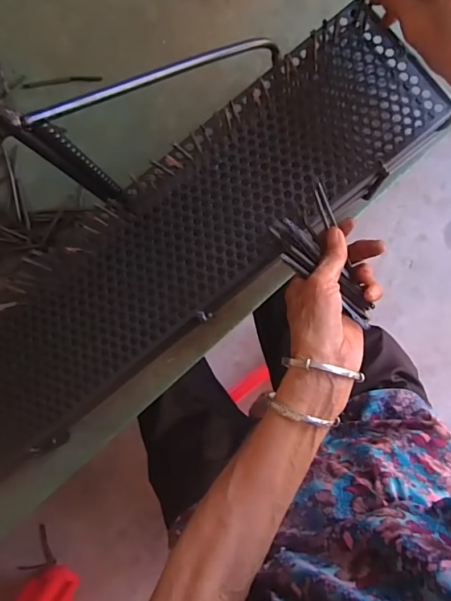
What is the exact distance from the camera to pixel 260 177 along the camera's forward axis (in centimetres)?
41.2

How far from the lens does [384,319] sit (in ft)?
3.577

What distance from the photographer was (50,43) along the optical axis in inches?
20.90

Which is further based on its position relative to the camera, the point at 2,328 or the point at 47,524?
the point at 47,524

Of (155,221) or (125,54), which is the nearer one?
(155,221)

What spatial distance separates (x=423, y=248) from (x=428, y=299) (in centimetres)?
13.4

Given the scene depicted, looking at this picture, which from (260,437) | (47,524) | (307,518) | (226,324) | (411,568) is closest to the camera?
(411,568)

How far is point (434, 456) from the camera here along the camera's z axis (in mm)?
456

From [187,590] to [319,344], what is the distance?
206mm

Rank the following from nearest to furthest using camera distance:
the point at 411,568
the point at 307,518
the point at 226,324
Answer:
the point at 411,568 → the point at 307,518 → the point at 226,324

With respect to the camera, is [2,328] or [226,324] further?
[226,324]

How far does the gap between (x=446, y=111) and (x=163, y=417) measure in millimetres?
451

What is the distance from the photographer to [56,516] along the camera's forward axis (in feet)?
3.493

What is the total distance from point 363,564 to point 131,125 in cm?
50.0

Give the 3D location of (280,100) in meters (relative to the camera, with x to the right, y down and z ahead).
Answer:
(0.054, -0.192, 0.415)

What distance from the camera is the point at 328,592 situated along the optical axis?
10.91 inches

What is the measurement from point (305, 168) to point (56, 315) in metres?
0.279

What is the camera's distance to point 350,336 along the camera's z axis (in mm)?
342

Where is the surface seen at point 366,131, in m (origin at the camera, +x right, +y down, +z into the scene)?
(0.132, -0.157, 0.398)

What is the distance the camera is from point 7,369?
427 millimetres

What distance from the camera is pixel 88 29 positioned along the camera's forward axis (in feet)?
1.732

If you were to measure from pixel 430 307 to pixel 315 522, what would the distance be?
2.794 ft

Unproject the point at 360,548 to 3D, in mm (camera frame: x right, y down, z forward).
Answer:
(103, 189, 321)
